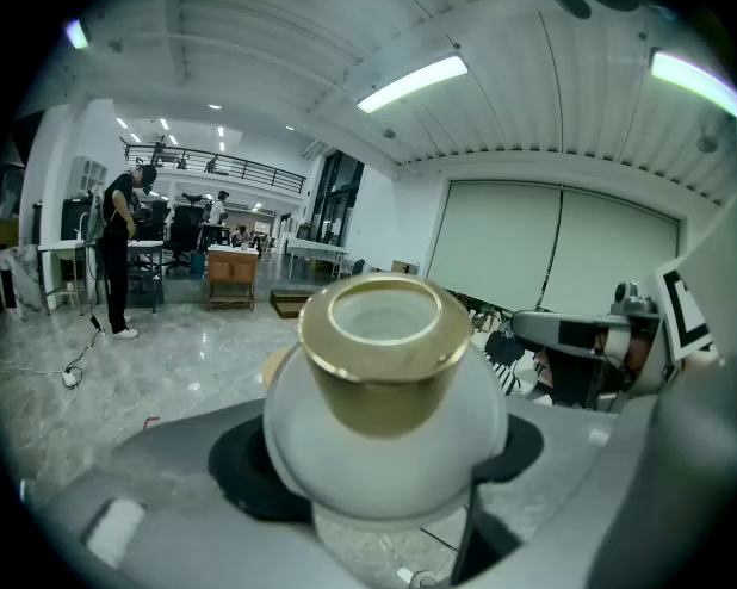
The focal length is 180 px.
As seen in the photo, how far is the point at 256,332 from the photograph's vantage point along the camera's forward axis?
1664mm

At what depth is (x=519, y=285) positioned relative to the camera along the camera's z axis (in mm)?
1842

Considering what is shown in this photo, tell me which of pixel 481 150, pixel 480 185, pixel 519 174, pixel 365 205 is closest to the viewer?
pixel 519 174

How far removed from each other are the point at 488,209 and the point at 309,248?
9.689ft

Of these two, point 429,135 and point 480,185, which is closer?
point 429,135

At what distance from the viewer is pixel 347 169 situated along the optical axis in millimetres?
4339

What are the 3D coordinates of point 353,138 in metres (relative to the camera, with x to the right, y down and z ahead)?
(-0.249, -2.398, 2.276)

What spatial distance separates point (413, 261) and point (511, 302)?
154.1 cm

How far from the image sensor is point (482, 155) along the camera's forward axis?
177.4 cm

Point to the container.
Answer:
[384, 441]

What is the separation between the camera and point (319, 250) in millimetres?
3401

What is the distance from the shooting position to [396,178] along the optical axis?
3005mm

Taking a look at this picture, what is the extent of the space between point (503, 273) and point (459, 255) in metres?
0.66

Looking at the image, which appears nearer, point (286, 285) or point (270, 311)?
point (270, 311)

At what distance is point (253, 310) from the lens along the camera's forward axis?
2.09 meters

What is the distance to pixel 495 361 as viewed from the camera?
1538 millimetres

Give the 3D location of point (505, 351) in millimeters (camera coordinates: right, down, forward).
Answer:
(1501, 623, 1636)

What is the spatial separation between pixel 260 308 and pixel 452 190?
327.5 centimetres
